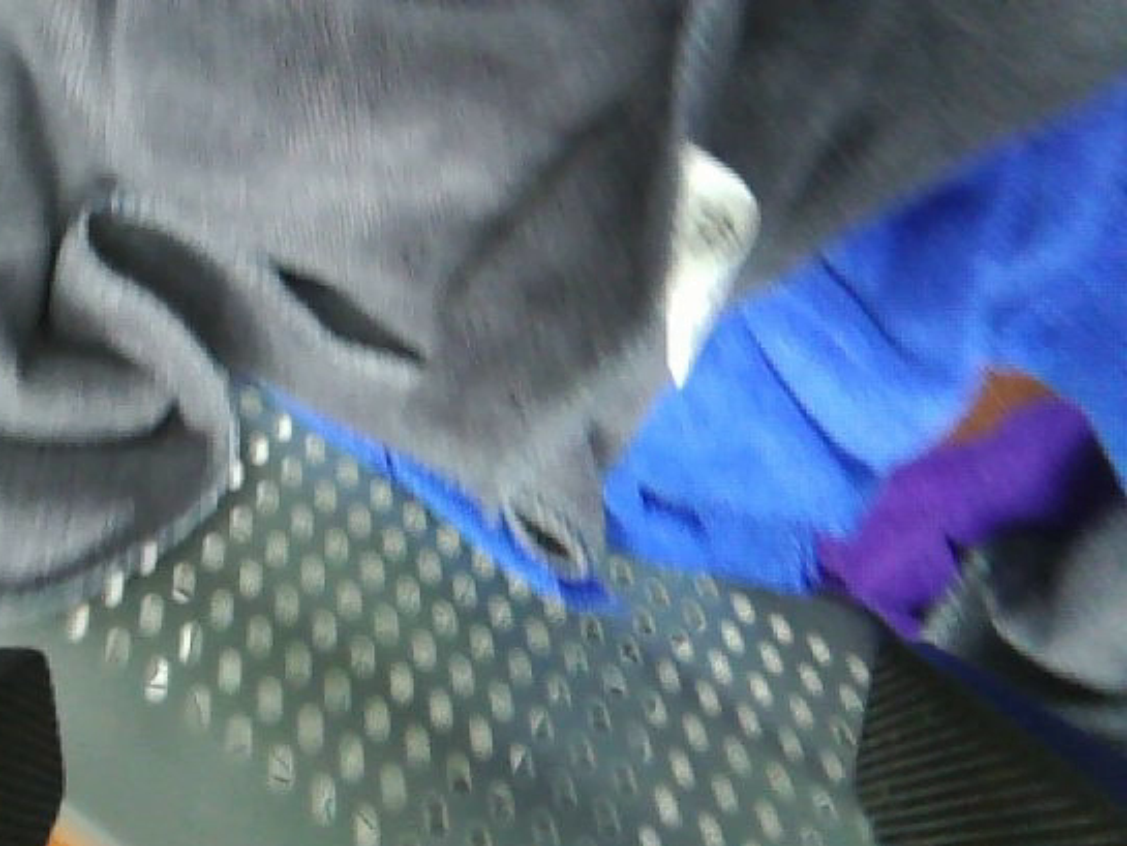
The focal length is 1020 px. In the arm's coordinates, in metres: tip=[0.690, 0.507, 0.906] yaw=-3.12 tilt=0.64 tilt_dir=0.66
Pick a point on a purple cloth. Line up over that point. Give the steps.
Purple cloth: at (962, 507)
Spot straight below the gripper: (742, 311)
Error right in the image ≈ 0.051 m
Error up in the image ≈ -0.054 m
Image right, in the arm's axes = (cos(yaw), sin(yaw)) = (cos(-3.12), sin(-3.12)) = (-1.000, -0.022)
Image up, in the arm's axes = (-sin(yaw), cos(yaw)) = (0.022, -1.000)
Move = error right × image right + error up × image up = 0.051 × (-1.000, -0.022) + (-0.054) × (0.022, -1.000) = (-0.052, 0.053) m
Target = tip + move = (0.690, 0.507) + (-0.052, 0.053) = (0.638, 0.560) m
Distance to move = √((-0.052)² + 0.053²) = 0.074 m
Lined up already (within 0.02 m)? 0.074 ≥ 0.02, so no
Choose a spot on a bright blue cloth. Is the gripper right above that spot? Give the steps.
Bright blue cloth: at (838, 414)
Spot straight below the gripper: (742, 311)
Error right in the image ≈ 0.022 m
Error up in the image ≈ -0.017 m
Image right, in the arm's axes = (cos(yaw), sin(yaw)) = (cos(-3.12), sin(-3.12)) = (-1.000, -0.022)
Image up, in the arm's axes = (-sin(yaw), cos(yaw)) = (0.022, -1.000)
Move = error right × image right + error up × image up = 0.022 × (-1.000, -0.022) + (-0.017) × (0.022, -1.000) = (-0.022, 0.017) m
Target = tip + move = (0.690, 0.507) + (-0.022, 0.017) = (0.668, 0.524) m
Distance to move = √((-0.022)² + 0.017²) = 0.028 m
Lined up (within 0.02 m)? 0.028 ≥ 0.02, so no
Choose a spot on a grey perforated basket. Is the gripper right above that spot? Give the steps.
Grey perforated basket: at (486, 724)
Spot straight below the gripper: (742, 311)
Error right in the image ≈ -0.021 m
Error up in the image ≈ -0.087 m
Image right, in the arm's axes = (cos(yaw), sin(yaw)) = (cos(-3.12), sin(-3.12)) = (-1.000, -0.022)
Image up, in the arm's axes = (-sin(yaw), cos(yaw)) = (0.022, -1.000)
Move = error right × image right + error up × image up = -0.021 × (-1.000, -0.022) + (-0.087) × (0.022, -1.000) = (0.019, 0.087) m
Target = tip + move = (0.690, 0.507) + (0.019, 0.087) = (0.709, 0.594) m
Distance to move = √(0.019² + 0.087²) = 0.089 m
Lined up (within 0.02 m)? 0.089 ≥ 0.02, so no
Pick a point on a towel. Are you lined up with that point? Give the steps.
Towel: at (323, 230)
Spot straight below the gripper: (742, 311)
Error right in the image ≈ -0.078 m
Error up in the image ≈ 0.003 m
Image right, in the arm's axes = (cos(yaw), sin(yaw)) = (cos(-3.12), sin(-3.12)) = (-1.000, -0.022)
Image up, in the arm's axes = (-sin(yaw), cos(yaw)) = (0.022, -1.000)
Move = error right × image right + error up × image up = -0.078 × (-1.000, -0.022) + 0.003 × (0.022, -1.000) = (0.078, -0.001) m
Target = tip + move = (0.690, 0.507) + (0.078, -0.001) = (0.768, 0.506) m
Distance to move = √(0.078² + (-0.001)²) = 0.078 m
Lined up (within 0.02 m)? 0.078 ≥ 0.02, so no
